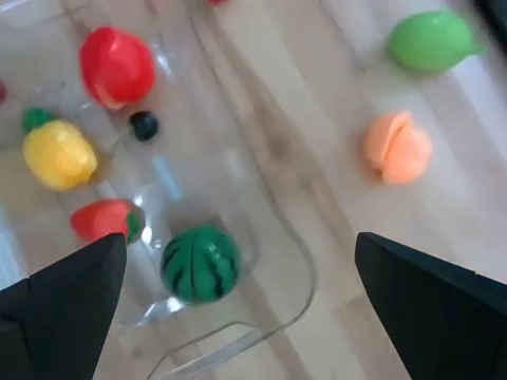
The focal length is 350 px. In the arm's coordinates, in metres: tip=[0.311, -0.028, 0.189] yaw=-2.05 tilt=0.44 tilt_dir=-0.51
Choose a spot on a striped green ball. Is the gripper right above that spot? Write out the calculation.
Striped green ball: pixel (202, 263)
Where the gripper would land: (227, 226)
Error right in the image ≈ -0.020 m
Error up in the image ≈ -0.024 m
Image right, in the arm's axes = (cos(yaw), sin(yaw)) = (cos(-2.05), sin(-2.05)) = (-0.461, -0.887)
Image up, in the arm's axes = (-sin(yaw), cos(yaw)) = (0.887, -0.461)
Move = error right × image right + error up × image up = -0.020 × (-0.461, -0.887) + (-0.024) × (0.887, -0.461) = (-0.012, 0.029) m
New position = tip + move = (0.311, -0.028) + (-0.012, 0.029) = (0.299, 0.001) m
Distance to move = √((-0.012)² + 0.029²) = 0.031 m
Lined up (within 0.02 m)? 0.031 ≥ 0.02, so no
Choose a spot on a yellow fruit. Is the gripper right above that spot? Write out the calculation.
Yellow fruit: pixel (59, 153)
Where the gripper would land: (227, 226)
Error right in the image ≈ -0.130 m
Error up in the image ≈ 0.057 m
Image right, in the arm's axes = (cos(yaw), sin(yaw)) = (cos(-2.05), sin(-2.05)) = (-0.461, -0.887)
Image up, in the arm's axes = (-sin(yaw), cos(yaw)) = (0.887, -0.461)
Move = error right × image right + error up × image up = -0.130 × (-0.461, -0.887) + 0.057 × (0.887, -0.461) = (0.110, 0.089) m
New position = tip + move = (0.311, -0.028) + (0.110, 0.089) = (0.421, 0.061) m
Distance to move = √(0.110² + 0.089²) = 0.141 m
Lined up (within 0.02 m)? 0.141 ≥ 0.02, so no
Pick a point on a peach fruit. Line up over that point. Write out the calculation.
Peach fruit: pixel (398, 147)
Where the gripper would land: (227, 226)
Error right in the image ≈ 0.140 m
Error up in the image ≈ 0.066 m
Image right, in the arm's axes = (cos(yaw), sin(yaw)) = (cos(-2.05), sin(-2.05)) = (-0.461, -0.887)
Image up, in the arm's axes = (-sin(yaw), cos(yaw)) = (0.887, -0.461)
Move = error right × image right + error up × image up = 0.140 × (-0.461, -0.887) + 0.066 × (0.887, -0.461) = (-0.006, -0.155) m
New position = tip + move = (0.311, -0.028) + (-0.006, -0.155) = (0.305, -0.183) m
Distance to move = √((-0.006)² + (-0.155)²) = 0.155 m
Lined up before the move (within 0.02 m)? 0.155 ≥ 0.02, so no
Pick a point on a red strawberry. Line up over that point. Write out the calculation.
Red strawberry: pixel (102, 220)
Where the gripper would land: (227, 226)
Error right in the image ≈ -0.096 m
Error up in the image ≈ 0.007 m
Image right, in the arm's axes = (cos(yaw), sin(yaw)) = (cos(-2.05), sin(-2.05)) = (-0.461, -0.887)
Image up, in the arm's axes = (-sin(yaw), cos(yaw)) = (0.887, -0.461)
Move = error right × image right + error up × image up = -0.096 × (-0.461, -0.887) + 0.007 × (0.887, -0.461) = (0.050, 0.082) m
New position = tip + move = (0.311, -0.028) + (0.050, 0.082) = (0.361, 0.054) m
Distance to move = √(0.050² + 0.082²) = 0.096 m
Lined up before the move (within 0.02 m)? 0.096 ≥ 0.02, so no
